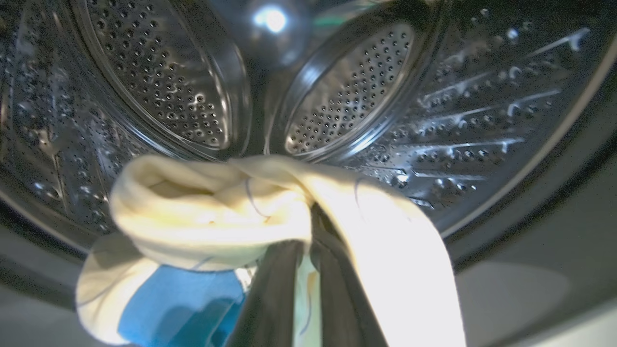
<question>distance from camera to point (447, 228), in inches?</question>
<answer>7.3 in</answer>
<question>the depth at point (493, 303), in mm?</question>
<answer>139 mm</answer>
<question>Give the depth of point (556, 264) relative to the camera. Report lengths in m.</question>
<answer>0.123 m</answer>
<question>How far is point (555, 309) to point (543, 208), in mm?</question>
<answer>55 mm</answer>
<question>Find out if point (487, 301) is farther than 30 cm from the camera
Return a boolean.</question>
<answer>False</answer>
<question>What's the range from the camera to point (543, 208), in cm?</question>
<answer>13.6 cm</answer>
